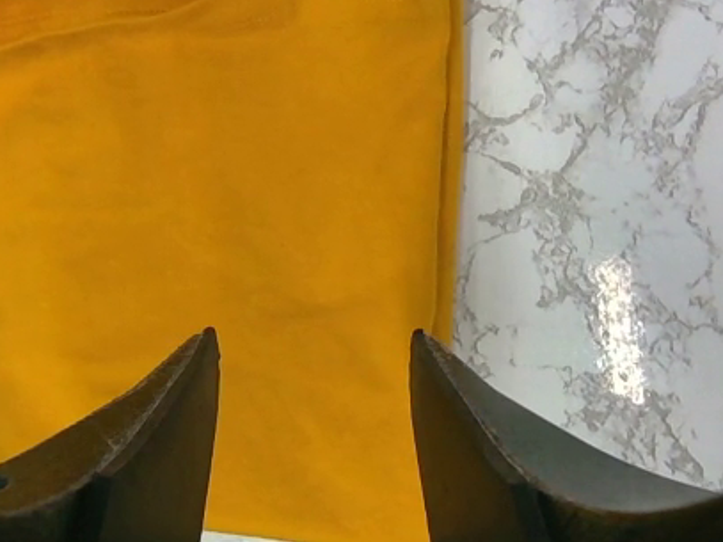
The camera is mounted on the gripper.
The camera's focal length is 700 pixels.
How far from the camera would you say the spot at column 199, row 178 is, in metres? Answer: about 0.253 m
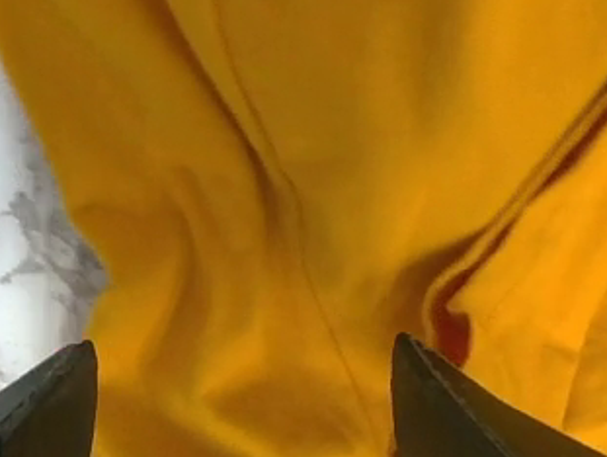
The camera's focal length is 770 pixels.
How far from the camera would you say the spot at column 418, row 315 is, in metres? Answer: about 0.169 m
